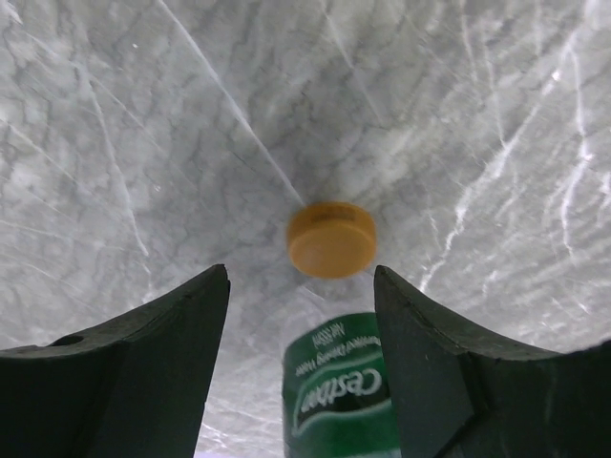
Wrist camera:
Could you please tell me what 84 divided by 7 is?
84 divided by 7 is 12.

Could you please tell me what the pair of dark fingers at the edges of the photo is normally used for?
Gripping and picking up objects

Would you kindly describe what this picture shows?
Two dark gripper fingers reach over a grey, marble-like surface, with a small orange-brown rounded object and a green item with white lettering between them.

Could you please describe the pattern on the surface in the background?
It is grey and marble-like, with pale streaks and small light flecks.

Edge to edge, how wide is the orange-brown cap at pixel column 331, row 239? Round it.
I'd estimate 0.04 metres.

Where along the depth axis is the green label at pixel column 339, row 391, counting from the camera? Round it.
0.14 metres or so.

